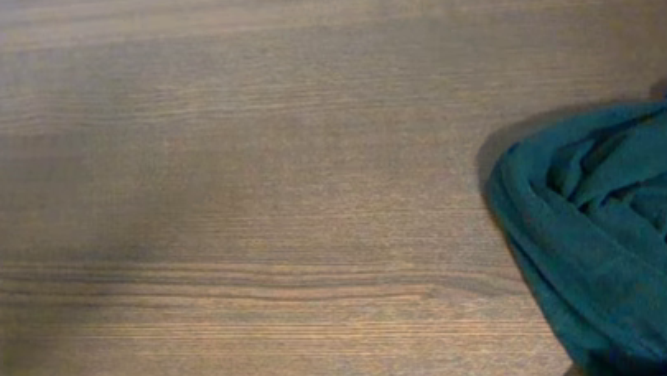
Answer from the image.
Judge whether the dark green garment at <656, 259> lies more than 20 centimetres away from the camera. (yes/no)
Answer:
Yes.
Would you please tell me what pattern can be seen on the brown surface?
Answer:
It has a wood-grain pattern with streaks running mostly from side to side.
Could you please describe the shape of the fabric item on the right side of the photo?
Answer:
It is an irregular, crumpled bundle with a rounded edge on its left side.
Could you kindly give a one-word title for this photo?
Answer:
Cloth
